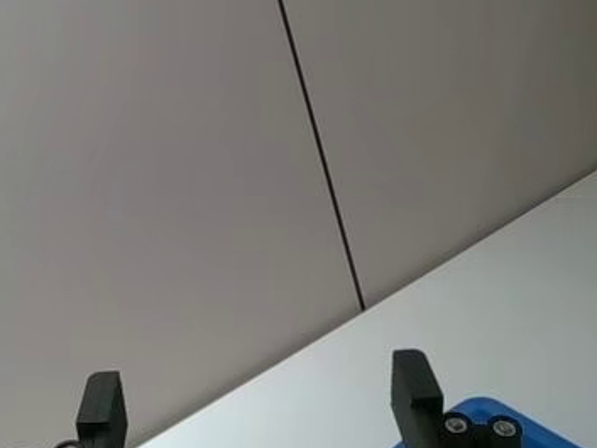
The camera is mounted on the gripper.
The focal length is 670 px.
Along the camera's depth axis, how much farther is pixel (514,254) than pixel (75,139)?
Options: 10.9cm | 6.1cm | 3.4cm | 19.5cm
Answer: 19.5cm
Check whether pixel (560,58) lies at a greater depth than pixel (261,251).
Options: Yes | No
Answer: Yes
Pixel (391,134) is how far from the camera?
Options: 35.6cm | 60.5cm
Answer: 60.5cm
